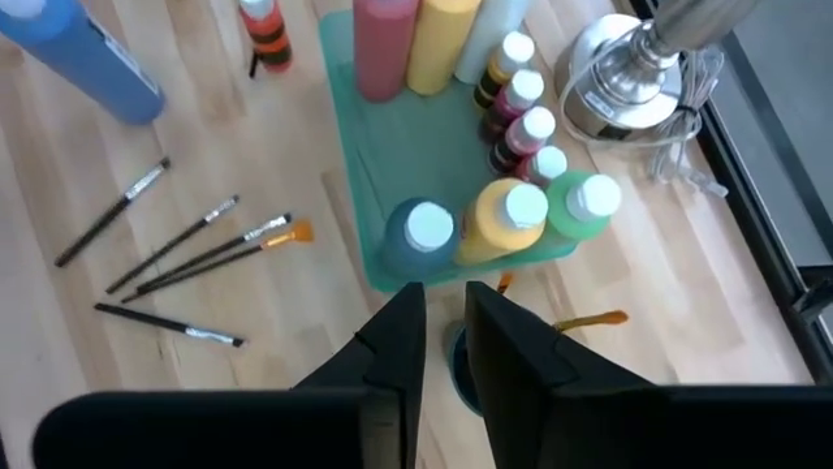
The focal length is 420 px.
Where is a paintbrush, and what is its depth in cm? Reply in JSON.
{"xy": [300, 235], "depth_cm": 40.0}
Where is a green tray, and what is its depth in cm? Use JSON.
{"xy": [414, 149], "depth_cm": 42.9}
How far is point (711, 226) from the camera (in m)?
0.454
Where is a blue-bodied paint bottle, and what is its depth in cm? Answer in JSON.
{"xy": [50, 26], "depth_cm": 26.9}
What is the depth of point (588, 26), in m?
0.439
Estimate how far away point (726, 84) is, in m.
1.539
